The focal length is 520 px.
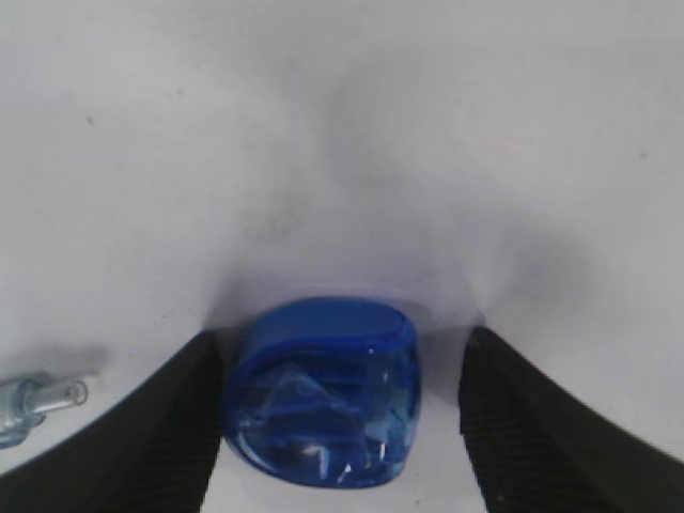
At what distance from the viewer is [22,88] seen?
100 millimetres

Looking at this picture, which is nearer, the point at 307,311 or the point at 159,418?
the point at 159,418

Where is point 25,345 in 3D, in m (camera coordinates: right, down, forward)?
(-0.072, 0.025, 0.119)

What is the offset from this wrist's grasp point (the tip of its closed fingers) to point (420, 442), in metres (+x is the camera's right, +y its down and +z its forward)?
(0.020, 0.025, 0.006)

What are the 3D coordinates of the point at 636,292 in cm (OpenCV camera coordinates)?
(6.3, 1.2, 11.3)

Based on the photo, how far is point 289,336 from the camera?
10.3 centimetres

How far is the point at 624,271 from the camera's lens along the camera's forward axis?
112 millimetres

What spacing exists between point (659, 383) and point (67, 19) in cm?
14.5

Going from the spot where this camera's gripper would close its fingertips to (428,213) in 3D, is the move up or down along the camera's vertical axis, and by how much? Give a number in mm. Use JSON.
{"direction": "up", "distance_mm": 30}

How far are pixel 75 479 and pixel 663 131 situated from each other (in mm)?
114

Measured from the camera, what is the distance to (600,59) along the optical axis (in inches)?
3.85

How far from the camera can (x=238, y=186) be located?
0.349 feet

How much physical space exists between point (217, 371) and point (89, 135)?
54mm

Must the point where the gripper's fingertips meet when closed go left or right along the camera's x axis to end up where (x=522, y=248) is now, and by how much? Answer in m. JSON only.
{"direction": "right", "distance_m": 0.038}

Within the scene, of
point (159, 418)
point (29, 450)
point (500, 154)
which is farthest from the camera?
point (29, 450)

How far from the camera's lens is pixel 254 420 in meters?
0.102

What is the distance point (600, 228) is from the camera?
109 mm

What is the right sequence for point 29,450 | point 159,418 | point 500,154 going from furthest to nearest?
point 29,450
point 500,154
point 159,418

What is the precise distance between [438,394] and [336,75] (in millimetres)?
75

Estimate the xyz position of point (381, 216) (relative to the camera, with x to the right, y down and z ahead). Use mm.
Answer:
(8, -4, 108)

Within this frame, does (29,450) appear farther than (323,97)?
Yes

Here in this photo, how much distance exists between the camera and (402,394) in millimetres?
104

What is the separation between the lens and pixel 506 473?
0.307ft

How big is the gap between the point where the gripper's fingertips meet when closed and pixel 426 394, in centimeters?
2.4

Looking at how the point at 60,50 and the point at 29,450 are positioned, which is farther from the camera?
the point at 29,450

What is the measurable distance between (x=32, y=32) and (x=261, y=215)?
53mm

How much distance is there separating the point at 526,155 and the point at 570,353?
0.047 meters
